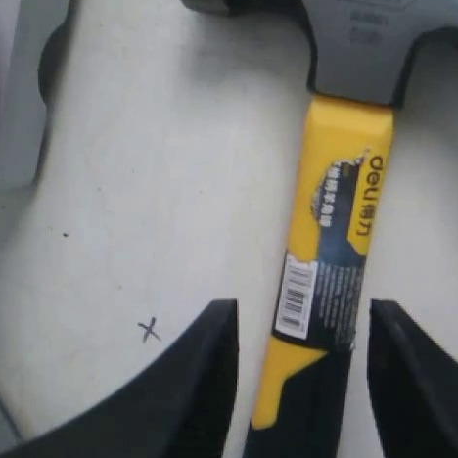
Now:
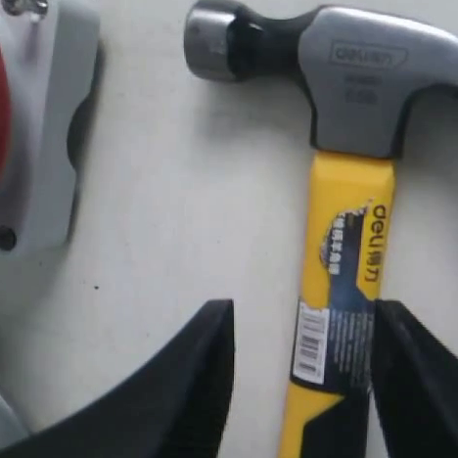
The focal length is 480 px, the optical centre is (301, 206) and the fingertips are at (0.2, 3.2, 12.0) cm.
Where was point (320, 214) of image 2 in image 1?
[314, 163]
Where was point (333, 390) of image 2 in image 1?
[316, 346]
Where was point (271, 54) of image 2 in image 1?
out of view
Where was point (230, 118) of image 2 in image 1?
[220, 57]
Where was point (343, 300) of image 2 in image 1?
[333, 254]
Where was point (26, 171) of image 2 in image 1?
out of view
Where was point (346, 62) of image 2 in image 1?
out of view
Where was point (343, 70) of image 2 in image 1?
[349, 7]
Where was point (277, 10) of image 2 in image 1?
out of view
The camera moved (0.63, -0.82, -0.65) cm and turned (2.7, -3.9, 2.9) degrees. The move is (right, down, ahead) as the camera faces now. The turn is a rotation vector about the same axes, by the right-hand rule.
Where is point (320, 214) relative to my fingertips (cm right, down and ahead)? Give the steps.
Same point in image 1: (314, 163)
Lens distortion: small
With the camera's turn undone = (314, 163) rotated by (-2.7, 3.9, -2.9) degrees = (345, 184)
Disparity in y = 184 - 214 = -30 px
Pixels from centre = 184 - 206 = -22 px
Depth = (focal length × move down - pixels from centre × move ahead) / disparity = (480 × (-0.82) - (-22) × (-0.65)) / (-30) = (-393.6 - 14.3) / (-30) = -407.9 / (-30) = 13.6 cm
Right of the camera = (x - centre x) × depth / focal length = (320 - 301) × 13.6 / 480 = 0.5 cm
Down from the camera = (y - centre y) × depth / focal length = (214 - 206) × 13.6 / 480 = 0.2 cm
From the fingertips = (right, down, depth) - fingertips = (0.5, 0.2, 13.6) - (0.2, 3.2, 12.0) = (0.3, -3.0, 1.6) cm
Would the fingertips close on that exact spot? no
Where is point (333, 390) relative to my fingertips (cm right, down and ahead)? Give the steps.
Same point in image 1: (316, 346)
Lens distortion: small
With the camera's turn undone = (316, 346) rotated by (-2.7, 3.9, -2.9) degrees = (357, 370)
Disparity in x = 357 - 333 = 24 px
Pixels from centre = 357 - 301 = 56 px
Depth = (focal length × move right - pixels from centre × move ahead) / disparity = (480 × 0.63 - 56 × (-0.65)) / 24 = (302.4 - (-36.4)) / 24 = 338.8 / 24 = 14.1 cm
Right of the camera = (x - centre x) × depth / focal length = (333 - 301) × 14.1 / 480 = 0.9 cm
Down from the camera = (y - centre y) × depth / focal length = (390 - 206) × 14.1 / 480 = 5.4 cm
From the fingertips = (right, down, depth) - fingertips = (0.9, 5.4, 14.1) - (0.2, 3.2, 12.0) = (0.7, 2.2, 2.1) cm
Would the fingertips close on that exact spot? no
